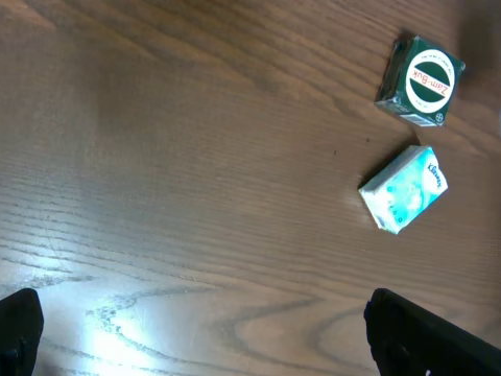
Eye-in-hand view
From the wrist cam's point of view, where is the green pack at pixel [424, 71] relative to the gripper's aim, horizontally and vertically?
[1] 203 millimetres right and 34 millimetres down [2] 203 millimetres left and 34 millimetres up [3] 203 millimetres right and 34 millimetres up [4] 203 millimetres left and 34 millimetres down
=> 3
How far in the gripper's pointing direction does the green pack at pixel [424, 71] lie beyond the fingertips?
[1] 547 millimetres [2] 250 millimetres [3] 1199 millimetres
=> 2
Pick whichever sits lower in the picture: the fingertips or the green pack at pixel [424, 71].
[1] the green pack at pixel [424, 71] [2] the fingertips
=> 2
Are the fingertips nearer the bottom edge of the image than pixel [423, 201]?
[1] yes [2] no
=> 1
